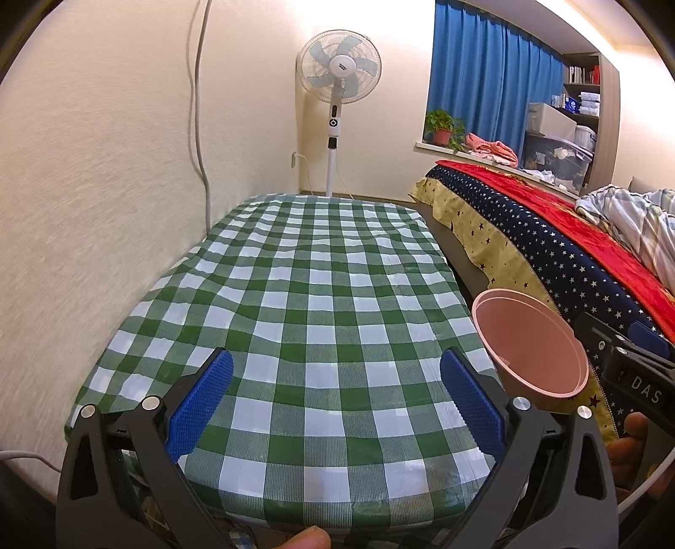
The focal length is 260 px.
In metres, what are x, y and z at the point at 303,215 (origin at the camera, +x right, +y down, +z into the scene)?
(-0.081, -0.142, 0.595)

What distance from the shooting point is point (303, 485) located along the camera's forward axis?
14.1cm

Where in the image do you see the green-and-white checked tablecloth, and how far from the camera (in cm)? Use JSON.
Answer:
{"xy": [321, 296], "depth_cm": 34.5}

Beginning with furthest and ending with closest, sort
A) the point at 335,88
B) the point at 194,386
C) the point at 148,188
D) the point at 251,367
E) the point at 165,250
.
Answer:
the point at 335,88 > the point at 165,250 > the point at 148,188 > the point at 251,367 > the point at 194,386

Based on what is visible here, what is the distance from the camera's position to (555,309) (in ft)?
1.218

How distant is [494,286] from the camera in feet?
1.855

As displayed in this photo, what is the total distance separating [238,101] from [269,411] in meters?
0.639

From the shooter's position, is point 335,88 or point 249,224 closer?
point 249,224

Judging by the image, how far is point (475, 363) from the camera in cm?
24.8

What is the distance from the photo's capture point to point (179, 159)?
334mm

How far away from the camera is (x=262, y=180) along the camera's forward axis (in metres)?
0.819

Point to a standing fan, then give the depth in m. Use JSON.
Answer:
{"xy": [337, 72], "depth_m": 0.971}

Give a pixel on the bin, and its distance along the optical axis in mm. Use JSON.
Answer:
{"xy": [529, 341], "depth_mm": 404}

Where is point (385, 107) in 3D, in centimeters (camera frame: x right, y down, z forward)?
(29.3, -104.2, 134.3)

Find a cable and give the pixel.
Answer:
(196, 126)

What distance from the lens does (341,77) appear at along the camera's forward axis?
99.6 cm

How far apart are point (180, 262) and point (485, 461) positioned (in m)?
0.465

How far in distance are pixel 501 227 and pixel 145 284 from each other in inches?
30.32

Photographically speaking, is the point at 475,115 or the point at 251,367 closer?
the point at 251,367

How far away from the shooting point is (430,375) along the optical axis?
242 millimetres

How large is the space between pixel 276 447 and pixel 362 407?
83 mm
